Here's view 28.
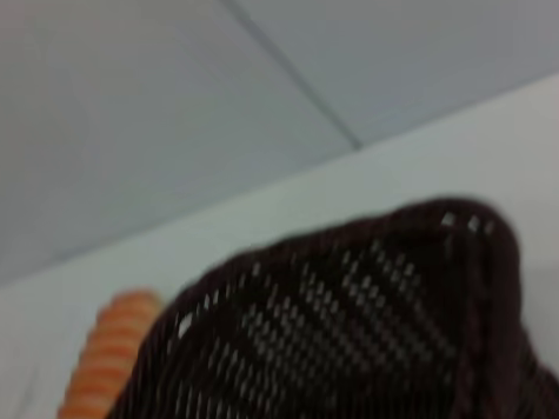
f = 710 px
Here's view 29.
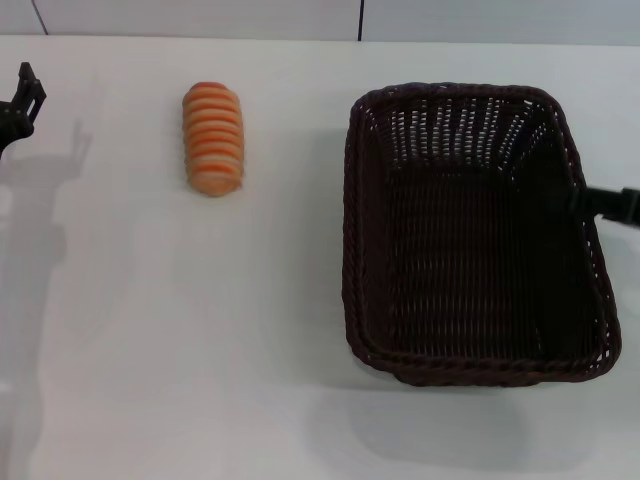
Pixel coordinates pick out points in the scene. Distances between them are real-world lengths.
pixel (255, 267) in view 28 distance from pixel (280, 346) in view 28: 47 mm
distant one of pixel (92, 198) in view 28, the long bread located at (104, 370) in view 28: pixel (92, 198) in view 28
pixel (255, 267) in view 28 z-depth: 365 mm
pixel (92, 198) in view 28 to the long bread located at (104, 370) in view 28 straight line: 203 mm
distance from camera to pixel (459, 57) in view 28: 439 mm
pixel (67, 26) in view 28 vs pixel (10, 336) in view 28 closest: pixel (67, 26) in view 28
